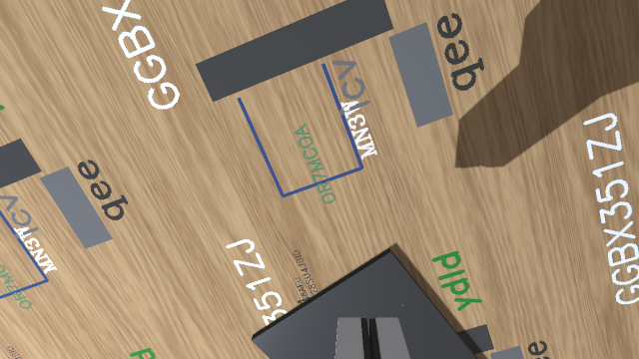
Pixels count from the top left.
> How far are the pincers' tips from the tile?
About 72 mm straight-line.
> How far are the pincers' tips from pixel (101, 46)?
About 164 mm straight-line.
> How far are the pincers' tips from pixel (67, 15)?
About 180 mm straight-line.
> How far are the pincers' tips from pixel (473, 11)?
About 138 mm straight-line.
